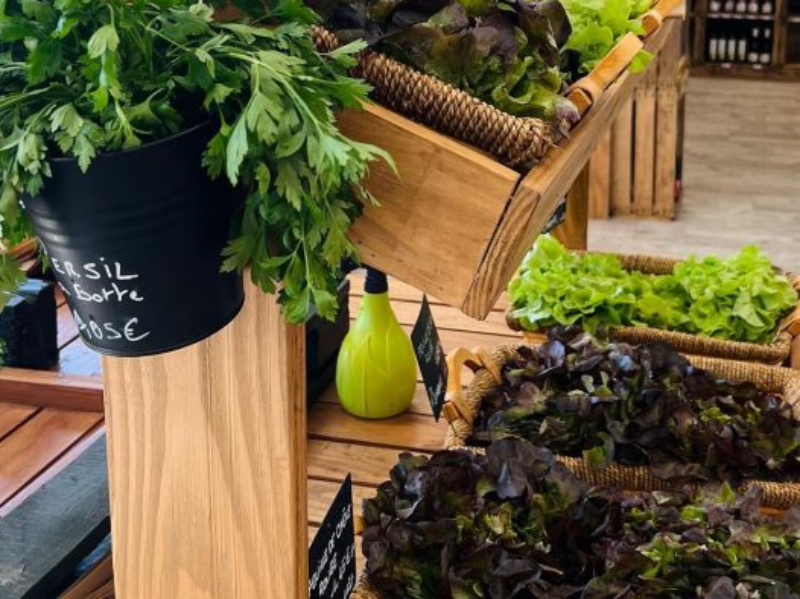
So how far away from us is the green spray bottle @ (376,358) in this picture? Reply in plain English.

Looking through the camera, the green spray bottle @ (376,358) is about 2.217 m away.

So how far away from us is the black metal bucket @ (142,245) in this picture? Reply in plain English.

Looking through the camera, the black metal bucket @ (142,245) is about 1.322 m away.

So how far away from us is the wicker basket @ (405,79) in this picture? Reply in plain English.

Looking through the camera, the wicker basket @ (405,79) is about 1.436 m away.

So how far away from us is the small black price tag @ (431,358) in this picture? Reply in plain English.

Looking through the camera, the small black price tag @ (431,358) is about 2.211 m away.

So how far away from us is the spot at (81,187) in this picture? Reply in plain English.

Looking through the camera, the spot at (81,187) is about 1.290 m away.

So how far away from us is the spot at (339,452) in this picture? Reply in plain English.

Looking through the camera, the spot at (339,452) is about 2.161 m away.

